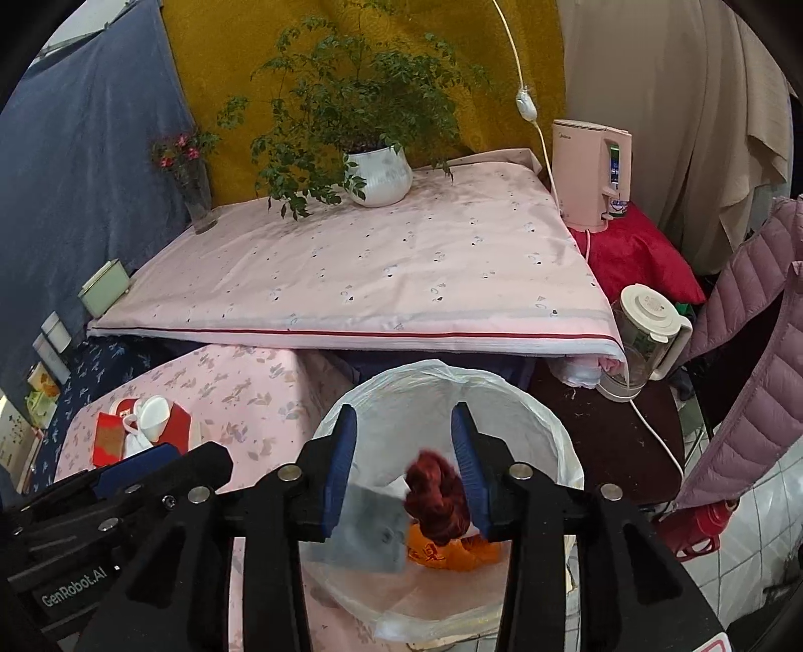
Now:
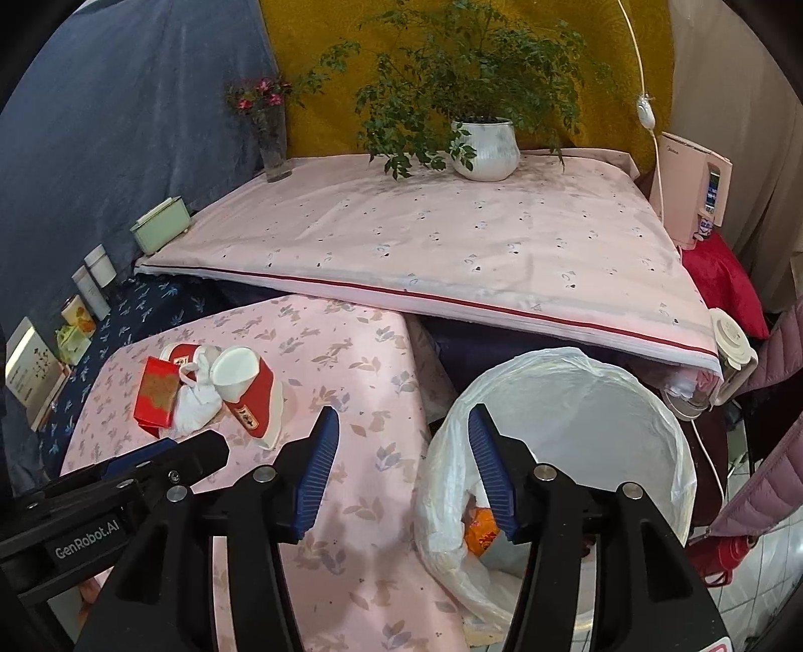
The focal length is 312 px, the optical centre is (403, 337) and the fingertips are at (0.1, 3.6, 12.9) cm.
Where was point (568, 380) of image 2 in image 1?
[435, 390]
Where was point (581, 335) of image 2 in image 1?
[450, 345]
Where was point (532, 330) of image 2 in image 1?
[402, 348]
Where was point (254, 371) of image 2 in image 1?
[165, 416]
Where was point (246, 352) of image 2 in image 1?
[160, 401]
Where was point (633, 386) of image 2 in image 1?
[501, 388]
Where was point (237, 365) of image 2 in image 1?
[154, 412]
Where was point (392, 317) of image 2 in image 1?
[284, 355]
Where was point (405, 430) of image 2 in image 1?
[287, 452]
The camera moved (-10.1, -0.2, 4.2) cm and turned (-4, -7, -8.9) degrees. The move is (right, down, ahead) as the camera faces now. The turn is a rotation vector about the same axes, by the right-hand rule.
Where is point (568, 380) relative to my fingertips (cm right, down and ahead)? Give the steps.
In image 1: (435, 390)
Lens distortion: too large to triangulate
Depth ≈ 28.2 cm
Right of the camera ≈ 16.8 cm
Down from the camera ≈ 4.4 cm
Offset = (right, down, depth) − fingertips = (16.8, 4.4, 28.2) − (0.1, 3.6, 12.9) = (16.7, 0.8, 15.3) cm
Between the fingers? no
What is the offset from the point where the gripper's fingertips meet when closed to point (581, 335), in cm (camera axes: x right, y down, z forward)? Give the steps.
In image 1: (450, 345)
Lens distortion: too large to triangulate
Depth ≈ 30.0 cm
Right of the camera ≈ 19.4 cm
Down from the camera ≈ -0.2 cm
Offset = (right, down, depth) − fingertips = (19.4, -0.2, 30.0) − (0.1, 3.6, 12.9) = (19.3, -3.8, 17.1) cm
Between the fingers? no
